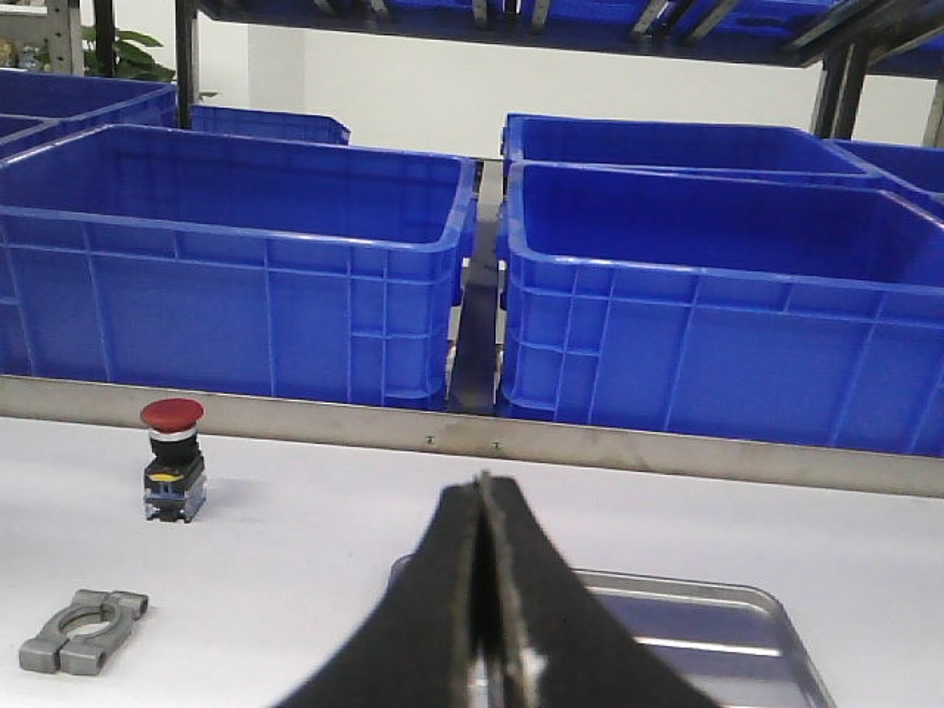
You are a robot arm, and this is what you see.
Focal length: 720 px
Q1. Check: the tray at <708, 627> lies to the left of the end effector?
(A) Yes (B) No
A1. B

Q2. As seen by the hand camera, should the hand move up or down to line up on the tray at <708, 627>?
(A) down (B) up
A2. A

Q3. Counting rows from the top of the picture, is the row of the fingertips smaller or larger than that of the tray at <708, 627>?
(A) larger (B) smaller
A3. B

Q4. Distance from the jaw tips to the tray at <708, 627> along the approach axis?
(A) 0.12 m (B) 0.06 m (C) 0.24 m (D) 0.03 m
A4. C

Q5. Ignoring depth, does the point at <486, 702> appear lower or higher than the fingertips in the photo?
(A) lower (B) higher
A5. A

